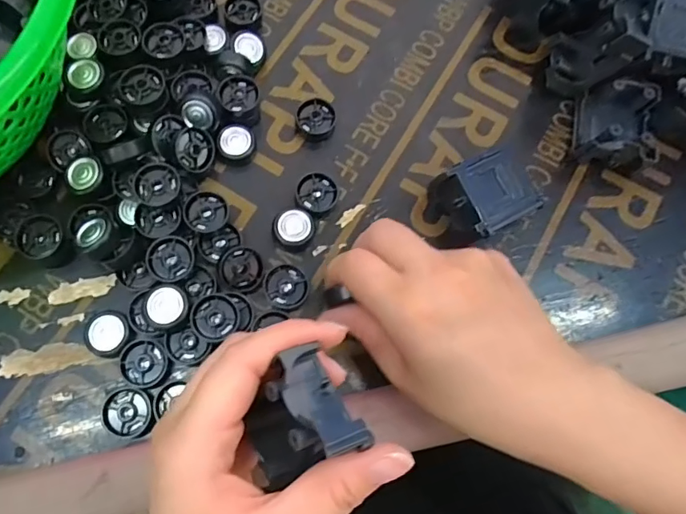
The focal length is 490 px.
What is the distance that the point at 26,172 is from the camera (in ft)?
0.863

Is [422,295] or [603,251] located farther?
[603,251]

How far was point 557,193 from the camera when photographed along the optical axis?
0.310 meters

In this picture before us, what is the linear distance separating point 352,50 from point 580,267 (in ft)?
0.622

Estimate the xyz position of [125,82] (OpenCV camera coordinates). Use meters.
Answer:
(-0.117, -0.094, 0.254)

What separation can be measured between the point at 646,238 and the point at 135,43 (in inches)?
12.46

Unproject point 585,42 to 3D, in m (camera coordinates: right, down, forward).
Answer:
(0.141, -0.128, 0.320)

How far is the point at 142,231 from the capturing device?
25.0cm

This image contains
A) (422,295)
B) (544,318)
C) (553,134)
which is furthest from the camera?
(553,134)

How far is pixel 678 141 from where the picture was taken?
0.328 meters

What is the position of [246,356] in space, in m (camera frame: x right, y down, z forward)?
(-0.035, 0.036, 0.173)

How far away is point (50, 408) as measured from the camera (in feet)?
0.756

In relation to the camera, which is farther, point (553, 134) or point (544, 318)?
point (553, 134)

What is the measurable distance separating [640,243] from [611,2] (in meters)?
0.135

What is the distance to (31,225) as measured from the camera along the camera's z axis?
241 millimetres

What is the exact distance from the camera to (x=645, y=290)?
11.87 inches

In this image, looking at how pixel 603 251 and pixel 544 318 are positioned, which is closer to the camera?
pixel 544 318

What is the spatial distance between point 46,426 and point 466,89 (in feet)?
1.017

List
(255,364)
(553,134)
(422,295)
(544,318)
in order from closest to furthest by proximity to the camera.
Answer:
(255,364)
(422,295)
(544,318)
(553,134)

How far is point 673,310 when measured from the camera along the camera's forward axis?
0.976 feet

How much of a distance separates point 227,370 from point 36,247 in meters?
0.144

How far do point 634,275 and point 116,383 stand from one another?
291mm

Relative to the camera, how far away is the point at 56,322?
0.801 ft
